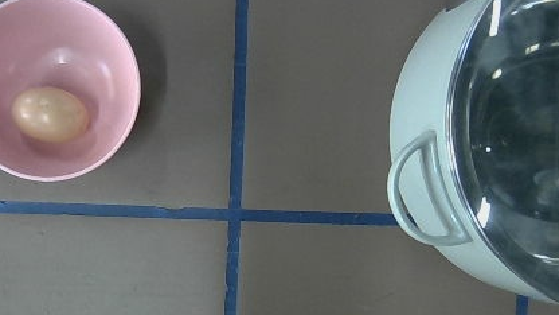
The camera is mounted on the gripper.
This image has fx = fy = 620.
Q1. Name the smaller of the two real objects: the pink bowl at (39,39) or the egg at (50,115).
a. the egg b. the pink bowl
A1. a. the egg

Q2. In terms of the image's left and right, which way does the egg at (50,115) go to reach the pot at (516,117)?
a. right b. left
A2. a. right

Q3. The pot at (516,117) is fixed in place; which horizontal direction should the pink bowl at (39,39) be shifted to reach it?
a. right b. left
A3. a. right

Q4. The egg at (50,115) is the goal: which vertical direction on screen gets the pink bowl at (39,39) there?
a. down b. up
A4. a. down

Q5. To get the pot at (516,117) onto the pink bowl at (39,39), is the required image direction down or up?
a. down b. up
A5. b. up

